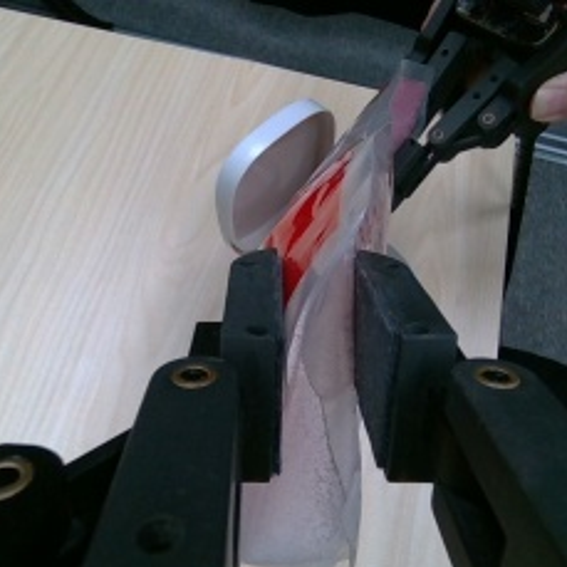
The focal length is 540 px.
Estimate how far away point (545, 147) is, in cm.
126.2
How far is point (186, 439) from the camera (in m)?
0.064
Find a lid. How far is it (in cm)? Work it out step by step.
Position in the image: (273, 159)
Endpoints: (222, 231), (315, 103)
Apparent span = √((315 − 222)² + (231 − 103)²) = 158 px
Real span ≈ 7.4 cm
Distance from the camera = focal length × real span / apparent span = 540 × 7.4 / 158 = 25.3 cm
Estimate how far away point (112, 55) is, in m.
0.505
